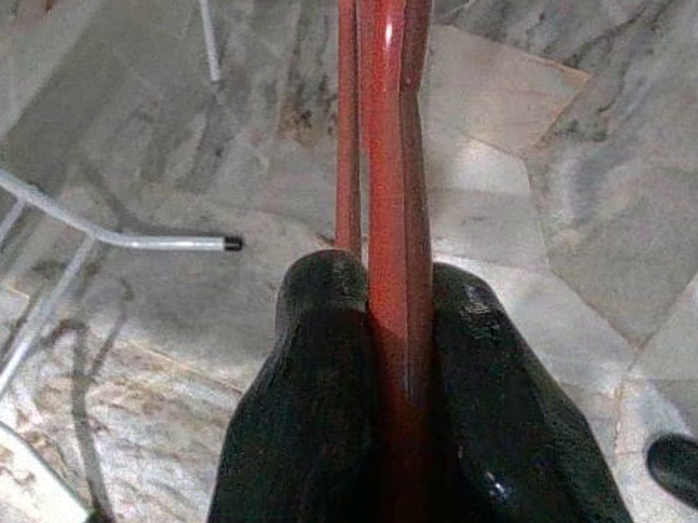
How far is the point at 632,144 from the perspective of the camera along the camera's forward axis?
90.5 centimetres

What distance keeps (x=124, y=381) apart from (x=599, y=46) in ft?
3.150

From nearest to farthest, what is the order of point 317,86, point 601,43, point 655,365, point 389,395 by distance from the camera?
point 389,395, point 655,365, point 601,43, point 317,86

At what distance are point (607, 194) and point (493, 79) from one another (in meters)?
0.298

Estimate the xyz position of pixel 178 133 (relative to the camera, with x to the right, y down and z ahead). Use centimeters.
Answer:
(-34.6, -26.0, 121.9)

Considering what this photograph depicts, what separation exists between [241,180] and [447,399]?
3.517 ft

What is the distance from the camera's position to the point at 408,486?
6.5 cm

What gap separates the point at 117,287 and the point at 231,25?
0.644 metres

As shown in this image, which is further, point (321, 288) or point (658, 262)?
point (658, 262)

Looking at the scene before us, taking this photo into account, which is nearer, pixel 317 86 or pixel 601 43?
pixel 601 43

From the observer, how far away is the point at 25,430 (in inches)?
39.22

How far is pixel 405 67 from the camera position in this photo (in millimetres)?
81

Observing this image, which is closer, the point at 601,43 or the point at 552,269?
the point at 552,269

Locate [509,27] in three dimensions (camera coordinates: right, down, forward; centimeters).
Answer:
(29.0, -42.4, 108.6)

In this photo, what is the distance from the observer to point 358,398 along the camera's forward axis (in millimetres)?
62

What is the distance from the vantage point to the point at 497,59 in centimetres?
105.7

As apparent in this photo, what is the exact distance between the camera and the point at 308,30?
124.4cm

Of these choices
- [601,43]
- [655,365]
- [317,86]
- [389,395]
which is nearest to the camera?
[389,395]

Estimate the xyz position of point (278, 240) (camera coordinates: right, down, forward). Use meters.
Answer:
(-0.118, -0.037, 1.012)

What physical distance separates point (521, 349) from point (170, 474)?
905mm

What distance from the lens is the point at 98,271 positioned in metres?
1.111

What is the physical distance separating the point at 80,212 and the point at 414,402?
4.149ft

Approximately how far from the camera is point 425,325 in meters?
0.070
